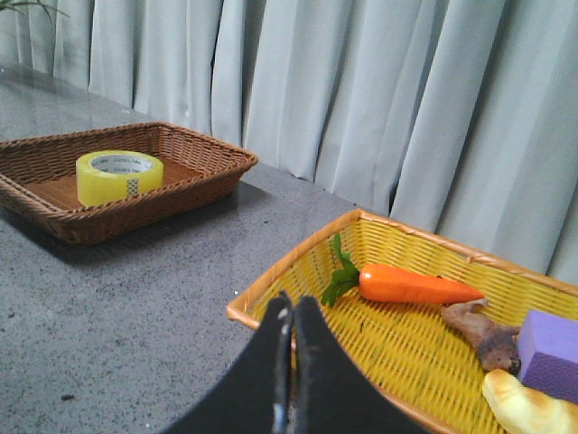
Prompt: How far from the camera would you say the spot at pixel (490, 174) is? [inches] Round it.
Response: Roughly 25 inches from the viewpoint.

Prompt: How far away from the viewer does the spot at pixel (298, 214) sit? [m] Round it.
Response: The depth is 0.69 meters.

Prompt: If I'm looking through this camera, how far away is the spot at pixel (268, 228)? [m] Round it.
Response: Somewhere near 0.64 meters.

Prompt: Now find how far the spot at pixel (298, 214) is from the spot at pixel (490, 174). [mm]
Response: I get 289 millimeters.

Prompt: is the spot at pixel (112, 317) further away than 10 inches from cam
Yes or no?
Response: yes

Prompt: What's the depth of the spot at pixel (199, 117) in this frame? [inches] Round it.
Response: The spot at pixel (199, 117) sits about 37 inches away.

